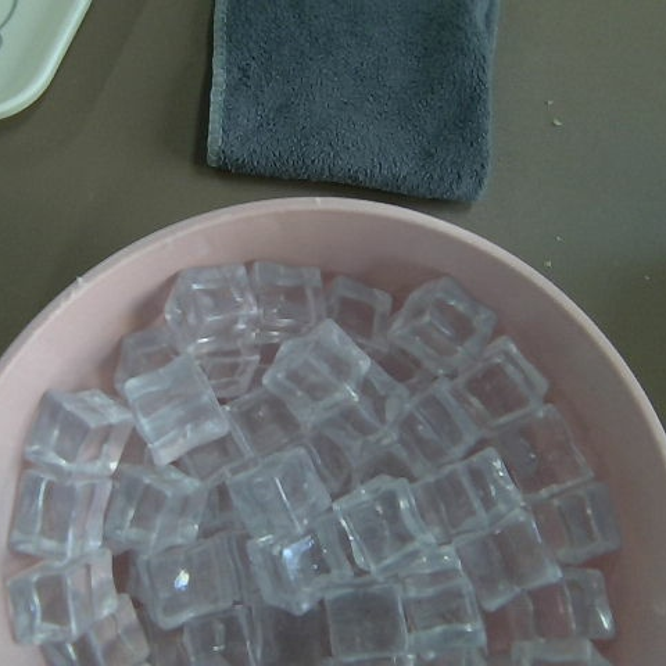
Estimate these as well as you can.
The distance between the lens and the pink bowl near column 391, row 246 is 20.1 cm.
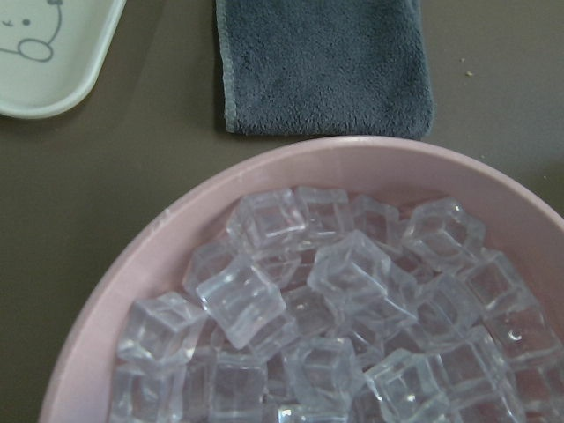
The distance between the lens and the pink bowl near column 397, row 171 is 15.4 cm.
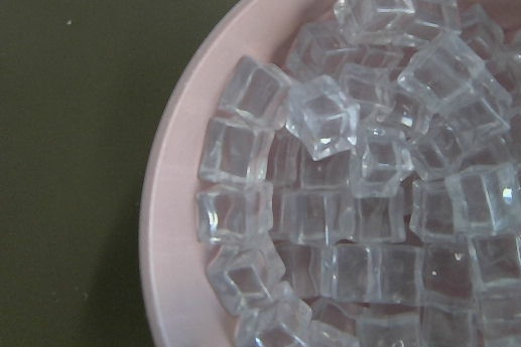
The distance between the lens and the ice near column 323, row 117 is 18.6 cm.
